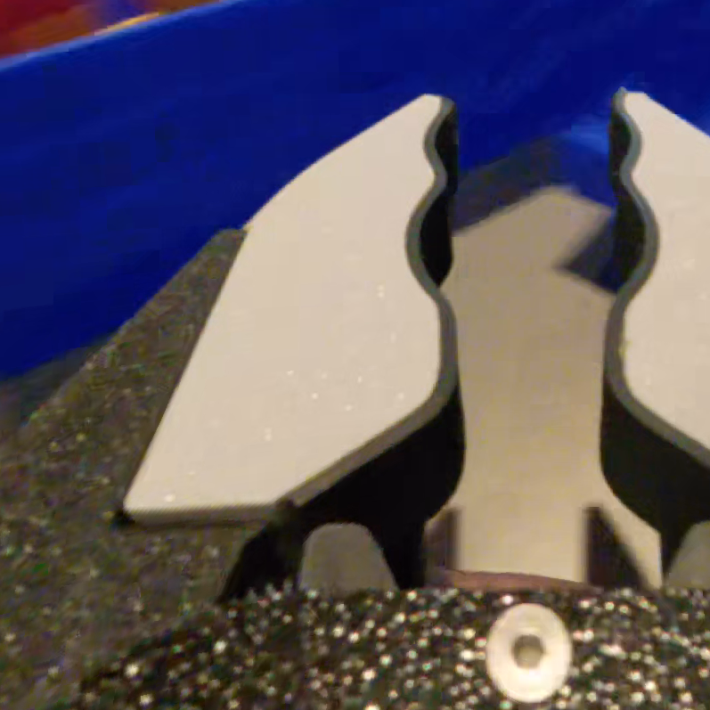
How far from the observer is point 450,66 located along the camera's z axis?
0.772 ft

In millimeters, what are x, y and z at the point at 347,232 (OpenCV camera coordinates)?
(-1, -16, 96)

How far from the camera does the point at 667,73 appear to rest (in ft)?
0.844

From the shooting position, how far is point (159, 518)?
0.074 metres

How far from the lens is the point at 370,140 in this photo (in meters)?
0.111

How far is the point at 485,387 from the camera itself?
0.729 ft

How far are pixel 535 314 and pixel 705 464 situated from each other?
172 mm

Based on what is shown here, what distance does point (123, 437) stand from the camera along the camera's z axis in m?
0.080

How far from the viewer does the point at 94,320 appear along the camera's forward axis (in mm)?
258

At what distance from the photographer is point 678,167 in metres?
0.097

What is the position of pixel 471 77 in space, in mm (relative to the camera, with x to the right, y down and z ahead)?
(40, -99, 243)

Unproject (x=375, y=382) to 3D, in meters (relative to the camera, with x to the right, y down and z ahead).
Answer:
(0.003, 0.002, 0.079)

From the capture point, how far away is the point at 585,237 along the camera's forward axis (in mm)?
251
